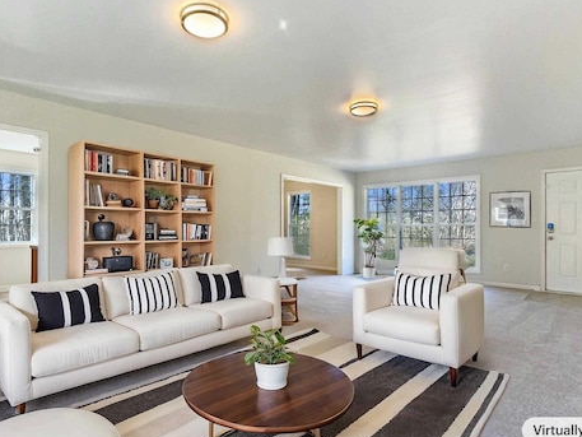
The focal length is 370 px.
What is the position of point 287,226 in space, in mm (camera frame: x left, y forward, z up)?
(138, 9765, -189)

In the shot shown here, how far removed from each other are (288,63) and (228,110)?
138cm

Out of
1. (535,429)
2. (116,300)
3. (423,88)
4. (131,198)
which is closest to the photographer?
(535,429)

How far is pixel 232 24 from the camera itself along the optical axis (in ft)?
7.71

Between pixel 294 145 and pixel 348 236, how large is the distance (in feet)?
11.2

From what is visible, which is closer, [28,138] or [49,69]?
[49,69]

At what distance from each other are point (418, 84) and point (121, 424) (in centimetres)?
343

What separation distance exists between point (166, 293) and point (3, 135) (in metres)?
3.70

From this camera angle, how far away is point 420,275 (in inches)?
136

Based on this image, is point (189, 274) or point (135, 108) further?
point (135, 108)

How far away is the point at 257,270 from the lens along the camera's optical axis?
6.29 meters

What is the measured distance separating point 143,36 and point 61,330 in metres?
2.11

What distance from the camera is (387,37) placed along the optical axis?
256cm

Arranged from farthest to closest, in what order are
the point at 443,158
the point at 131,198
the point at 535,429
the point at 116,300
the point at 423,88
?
the point at 443,158, the point at 131,198, the point at 423,88, the point at 116,300, the point at 535,429

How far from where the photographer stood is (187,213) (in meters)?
4.83

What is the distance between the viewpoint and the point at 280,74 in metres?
3.15

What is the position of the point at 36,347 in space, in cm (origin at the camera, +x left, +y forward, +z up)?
(155, 215, -78)

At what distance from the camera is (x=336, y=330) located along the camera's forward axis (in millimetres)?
3970

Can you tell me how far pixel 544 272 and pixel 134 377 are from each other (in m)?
6.61

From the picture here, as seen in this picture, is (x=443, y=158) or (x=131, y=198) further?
(x=443, y=158)

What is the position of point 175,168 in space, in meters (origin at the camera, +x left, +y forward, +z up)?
(1.49, 4.61, 0.64)

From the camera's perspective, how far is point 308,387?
1.89m

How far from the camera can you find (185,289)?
10.9 ft
